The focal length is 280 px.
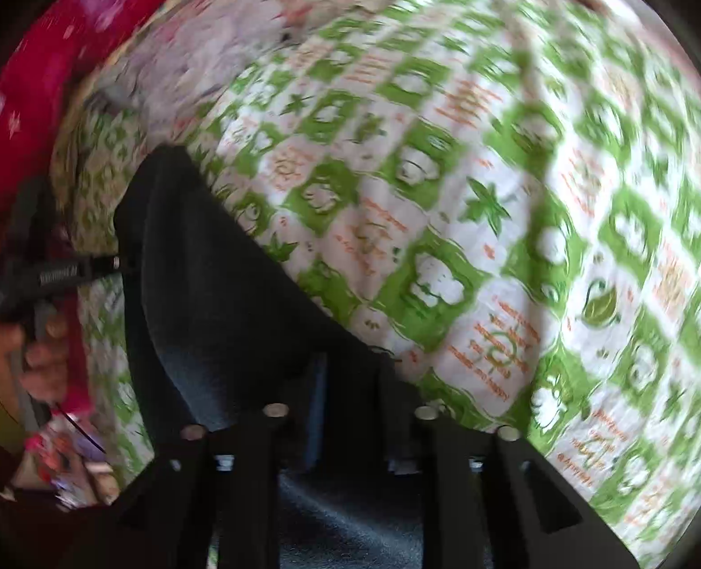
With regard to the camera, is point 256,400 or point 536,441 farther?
point 256,400

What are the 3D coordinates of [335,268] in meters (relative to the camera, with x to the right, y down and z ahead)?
(-0.007, -0.008, 0.130)

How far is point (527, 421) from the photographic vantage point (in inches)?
3.01

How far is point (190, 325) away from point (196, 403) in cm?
3.8

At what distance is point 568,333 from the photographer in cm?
7.4

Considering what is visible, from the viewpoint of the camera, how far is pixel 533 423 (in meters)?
0.075

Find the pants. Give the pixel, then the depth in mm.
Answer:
(209, 286), 121 mm

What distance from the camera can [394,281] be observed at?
11.5cm

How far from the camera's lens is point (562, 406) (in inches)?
2.74

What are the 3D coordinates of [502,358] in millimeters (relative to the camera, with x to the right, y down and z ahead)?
(56, 27, 87)

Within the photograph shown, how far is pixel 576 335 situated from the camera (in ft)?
0.236

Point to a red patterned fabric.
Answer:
(31, 85)

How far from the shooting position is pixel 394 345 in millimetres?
110

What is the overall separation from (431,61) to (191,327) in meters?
0.202

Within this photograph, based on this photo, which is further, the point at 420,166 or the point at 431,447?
the point at 420,166

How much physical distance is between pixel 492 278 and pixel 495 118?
7.8cm

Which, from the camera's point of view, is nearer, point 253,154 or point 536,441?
point 536,441

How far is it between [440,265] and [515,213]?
0.039 m

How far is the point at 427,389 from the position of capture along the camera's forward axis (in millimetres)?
100
